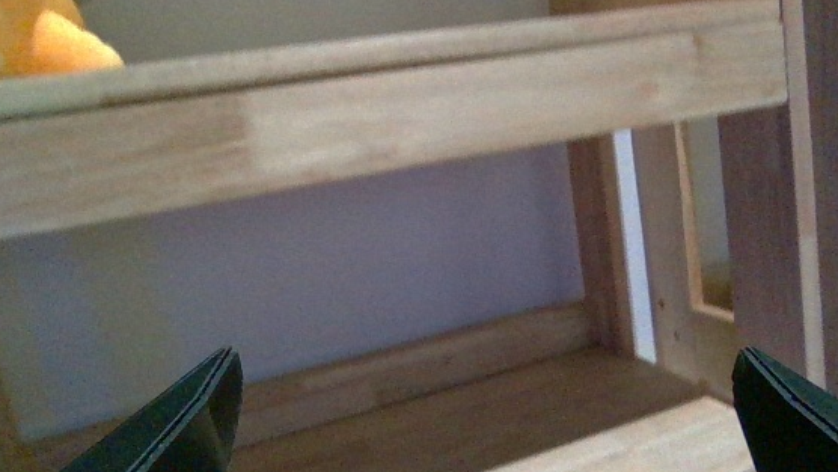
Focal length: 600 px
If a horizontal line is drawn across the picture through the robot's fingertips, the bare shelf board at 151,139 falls above it.
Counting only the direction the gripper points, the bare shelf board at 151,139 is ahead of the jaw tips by 17.9 centimeters.
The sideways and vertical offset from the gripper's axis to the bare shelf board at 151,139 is 13.6 centimeters to the left and 2.8 centimeters down.
